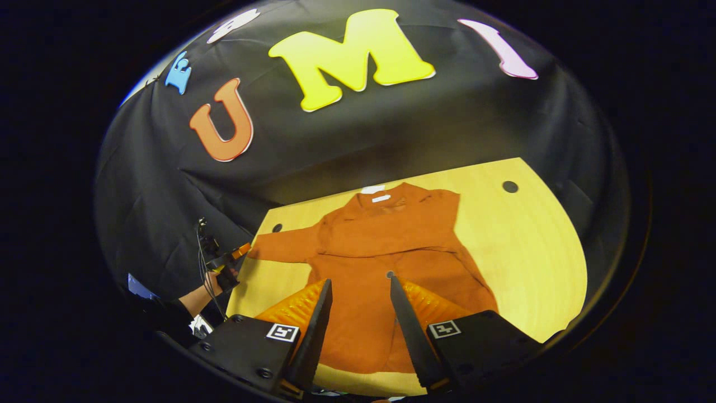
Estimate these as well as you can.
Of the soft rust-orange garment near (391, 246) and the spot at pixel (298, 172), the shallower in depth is the soft rust-orange garment near (391, 246).
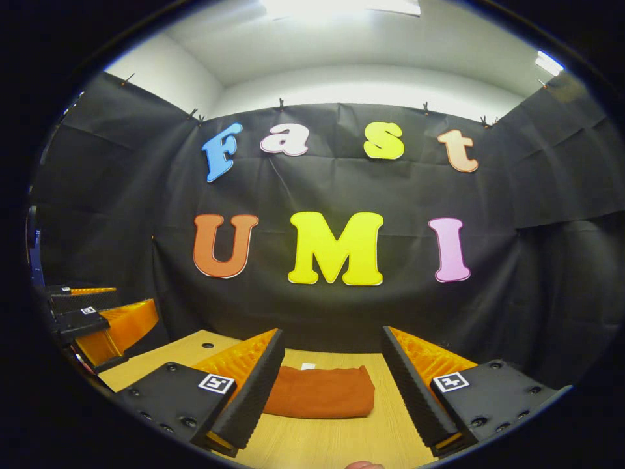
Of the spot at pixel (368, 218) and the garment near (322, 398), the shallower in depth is the garment near (322, 398).
